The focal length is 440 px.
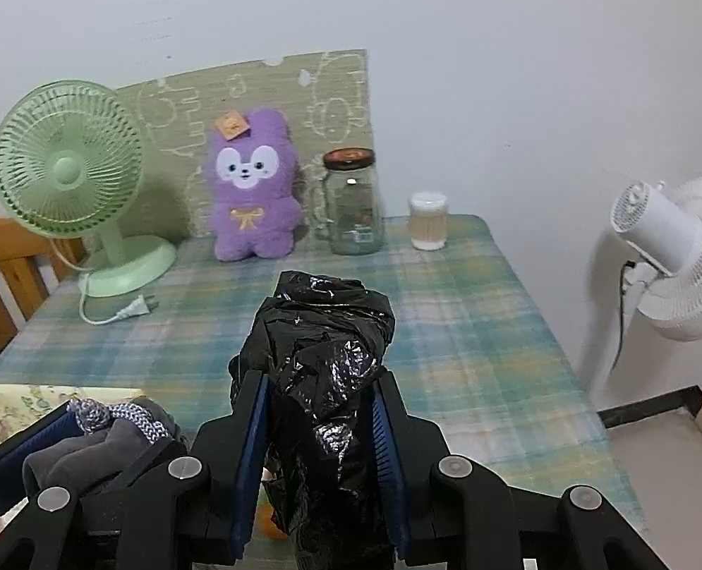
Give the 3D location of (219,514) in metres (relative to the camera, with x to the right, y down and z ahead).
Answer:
(-0.023, 0.043, 0.069)

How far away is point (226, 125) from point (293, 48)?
0.510 ft

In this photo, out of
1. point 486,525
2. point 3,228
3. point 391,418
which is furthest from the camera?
point 3,228

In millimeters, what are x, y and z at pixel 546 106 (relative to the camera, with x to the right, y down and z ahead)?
(332, -293, 631)

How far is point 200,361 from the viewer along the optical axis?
0.450 meters

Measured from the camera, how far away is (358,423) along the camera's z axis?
0.104 metres

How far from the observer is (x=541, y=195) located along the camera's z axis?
71.3 centimetres

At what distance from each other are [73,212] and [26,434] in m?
0.481

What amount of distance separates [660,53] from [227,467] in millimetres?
901

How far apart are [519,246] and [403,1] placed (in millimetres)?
472

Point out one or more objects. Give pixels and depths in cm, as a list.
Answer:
- crumpled black bag [328, 411]: 10.3 cm

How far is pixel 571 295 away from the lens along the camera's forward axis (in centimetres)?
82.9

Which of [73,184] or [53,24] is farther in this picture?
[53,24]

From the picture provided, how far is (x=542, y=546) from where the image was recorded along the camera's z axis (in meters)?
0.067

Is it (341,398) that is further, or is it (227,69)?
(227,69)

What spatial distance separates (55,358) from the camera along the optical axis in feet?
1.507

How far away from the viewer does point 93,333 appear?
50.5 cm

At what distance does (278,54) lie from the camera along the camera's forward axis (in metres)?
0.581
